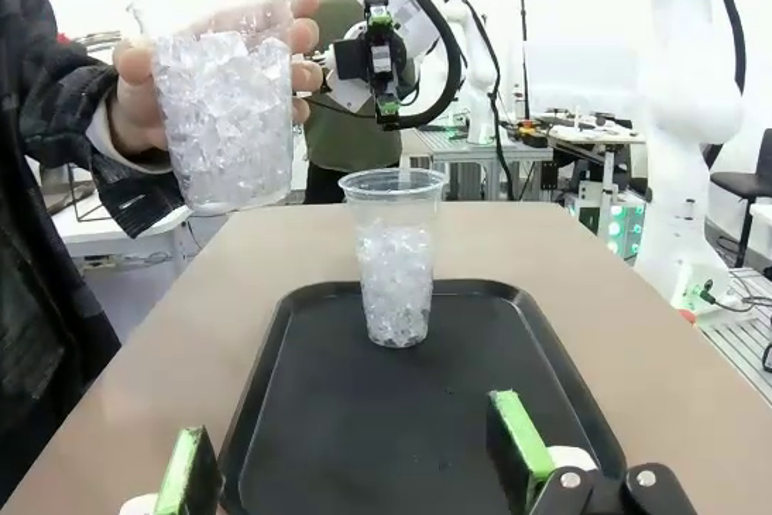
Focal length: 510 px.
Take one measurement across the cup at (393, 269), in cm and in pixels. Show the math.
Actual size ≈ 16.1 cm
Opposite edges: (393, 170), (393, 347)
Apparent size = 347 − 170 = 177 px
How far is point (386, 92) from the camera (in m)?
0.566
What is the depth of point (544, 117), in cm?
246.6
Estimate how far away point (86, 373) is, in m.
0.506
